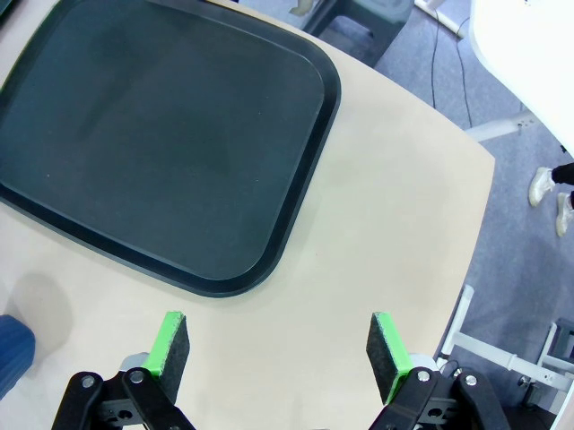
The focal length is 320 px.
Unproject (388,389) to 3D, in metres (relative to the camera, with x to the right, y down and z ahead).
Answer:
(0.033, 0.055, 0.093)

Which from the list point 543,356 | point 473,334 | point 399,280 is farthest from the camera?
point 543,356

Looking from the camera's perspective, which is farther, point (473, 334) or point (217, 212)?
point (473, 334)

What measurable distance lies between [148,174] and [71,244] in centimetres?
10.3

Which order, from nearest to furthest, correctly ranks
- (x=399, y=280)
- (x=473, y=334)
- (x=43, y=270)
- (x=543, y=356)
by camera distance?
(x=43, y=270), (x=399, y=280), (x=473, y=334), (x=543, y=356)

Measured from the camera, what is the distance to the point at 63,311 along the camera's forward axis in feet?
0.841

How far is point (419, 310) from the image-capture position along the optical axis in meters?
0.344

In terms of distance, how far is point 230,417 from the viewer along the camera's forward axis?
29.2 centimetres

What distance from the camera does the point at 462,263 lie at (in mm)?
359

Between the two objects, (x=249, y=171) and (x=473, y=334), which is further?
(x=473, y=334)

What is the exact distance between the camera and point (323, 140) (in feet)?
0.993

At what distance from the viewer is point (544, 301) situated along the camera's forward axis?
1526 millimetres

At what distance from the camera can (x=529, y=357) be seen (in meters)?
1.502

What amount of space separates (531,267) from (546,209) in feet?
1.260

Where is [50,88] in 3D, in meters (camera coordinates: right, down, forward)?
(-0.244, -0.138, 0.249)

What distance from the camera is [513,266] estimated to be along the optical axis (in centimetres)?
144.7

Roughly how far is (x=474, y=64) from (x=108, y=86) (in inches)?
71.98

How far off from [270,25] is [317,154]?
0.148 metres

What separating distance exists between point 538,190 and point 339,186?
5.836ft

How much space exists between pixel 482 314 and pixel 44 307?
1.728 metres

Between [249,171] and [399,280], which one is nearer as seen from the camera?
[249,171]

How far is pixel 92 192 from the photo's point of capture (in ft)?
0.863

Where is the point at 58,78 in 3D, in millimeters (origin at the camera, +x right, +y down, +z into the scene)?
(-236, -148, 251)
